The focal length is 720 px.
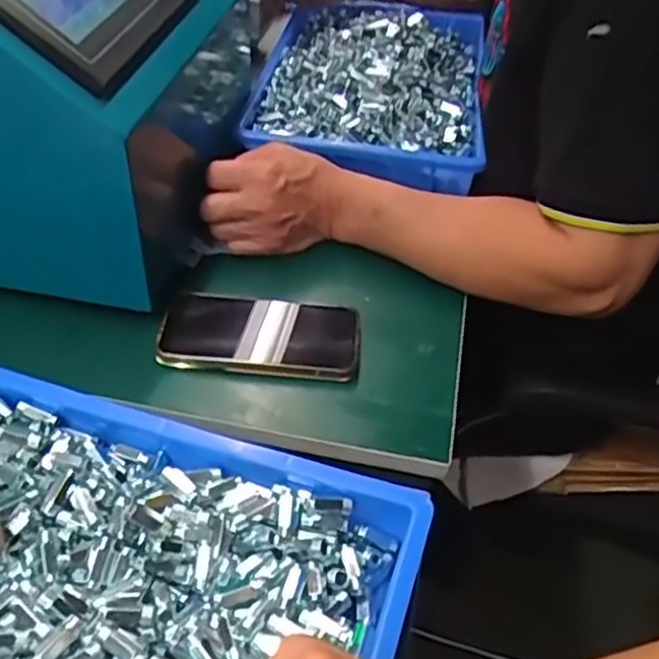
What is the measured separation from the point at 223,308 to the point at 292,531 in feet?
0.725

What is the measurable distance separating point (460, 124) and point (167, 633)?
572 millimetres

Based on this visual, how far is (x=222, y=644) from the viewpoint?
0.372 m

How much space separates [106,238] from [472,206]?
29.8 cm

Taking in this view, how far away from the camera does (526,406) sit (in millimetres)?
734

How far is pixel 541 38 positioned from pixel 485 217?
0.460 feet

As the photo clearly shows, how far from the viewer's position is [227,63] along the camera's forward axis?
2.542 feet

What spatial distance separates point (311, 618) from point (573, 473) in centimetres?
57.9

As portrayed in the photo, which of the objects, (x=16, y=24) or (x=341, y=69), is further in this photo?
(x=341, y=69)

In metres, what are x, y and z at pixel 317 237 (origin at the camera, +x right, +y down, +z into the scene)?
(-0.011, -0.084, 0.661)

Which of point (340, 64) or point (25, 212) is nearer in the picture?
point (25, 212)

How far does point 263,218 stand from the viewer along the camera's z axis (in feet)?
2.027

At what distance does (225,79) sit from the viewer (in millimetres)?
775

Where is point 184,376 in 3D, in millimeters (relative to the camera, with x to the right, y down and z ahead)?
(-112, 36, 557)

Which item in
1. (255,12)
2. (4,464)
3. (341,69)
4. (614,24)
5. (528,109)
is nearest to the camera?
(4,464)

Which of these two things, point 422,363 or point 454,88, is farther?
point 454,88

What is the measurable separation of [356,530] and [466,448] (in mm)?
468

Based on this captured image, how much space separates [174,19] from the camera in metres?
0.589

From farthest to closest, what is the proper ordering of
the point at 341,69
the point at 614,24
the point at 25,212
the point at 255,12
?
1. the point at 255,12
2. the point at 341,69
3. the point at 25,212
4. the point at 614,24

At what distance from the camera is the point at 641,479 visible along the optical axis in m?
0.867

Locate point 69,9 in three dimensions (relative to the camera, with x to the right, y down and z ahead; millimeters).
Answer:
(-174, -214, 484)

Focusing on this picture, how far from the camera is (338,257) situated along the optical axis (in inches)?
26.00

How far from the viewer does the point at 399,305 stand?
62.1 cm
